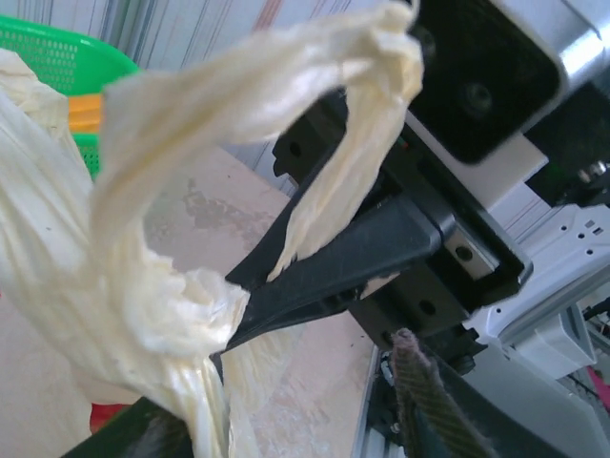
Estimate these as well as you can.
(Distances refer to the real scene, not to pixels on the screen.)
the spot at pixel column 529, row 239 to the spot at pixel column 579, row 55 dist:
74.7cm
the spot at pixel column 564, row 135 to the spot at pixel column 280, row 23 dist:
70.1cm
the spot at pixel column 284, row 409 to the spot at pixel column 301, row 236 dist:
36.8cm
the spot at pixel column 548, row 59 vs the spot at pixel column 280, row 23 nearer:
The spot at pixel column 548, row 59
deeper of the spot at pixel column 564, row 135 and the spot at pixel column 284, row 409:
The spot at pixel column 284, row 409
